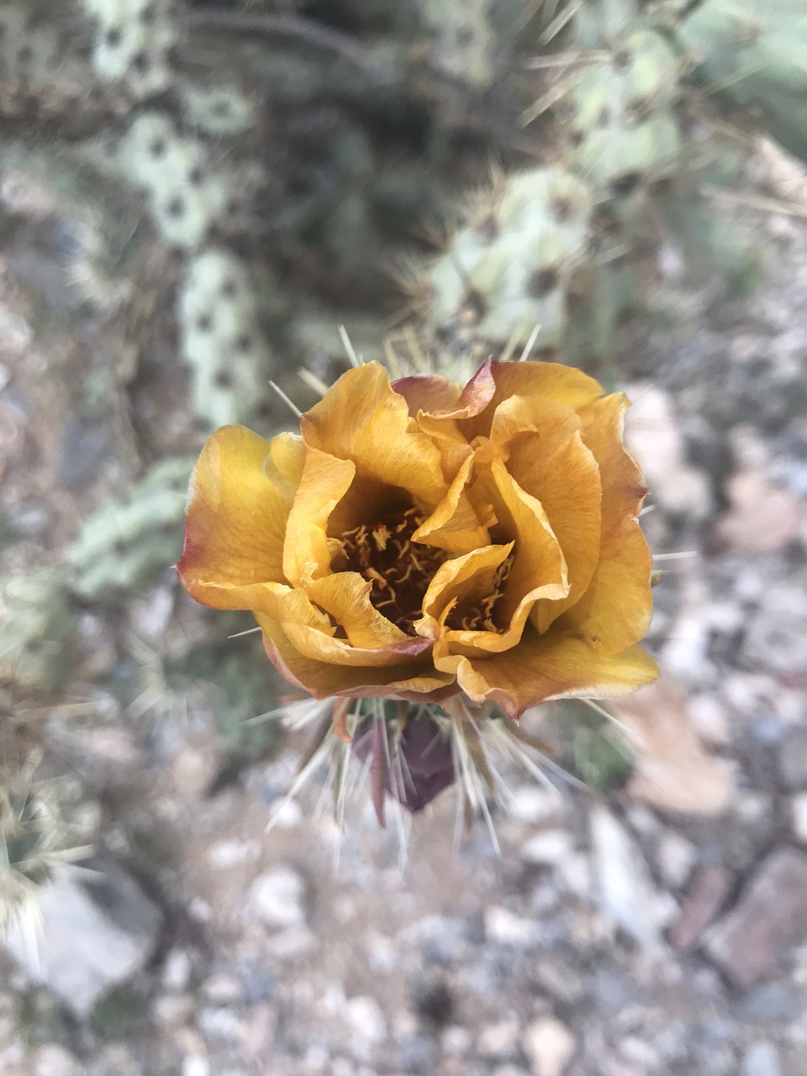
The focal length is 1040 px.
deeper object, the blurred cactus seen at (512, 260) vs the orange petal seen at (619, 544): the blurred cactus
est. length of the cactus flower seen at (434, 538): 5.5 cm
the orange petal seen at (619, 544) actual length: 3.0 cm
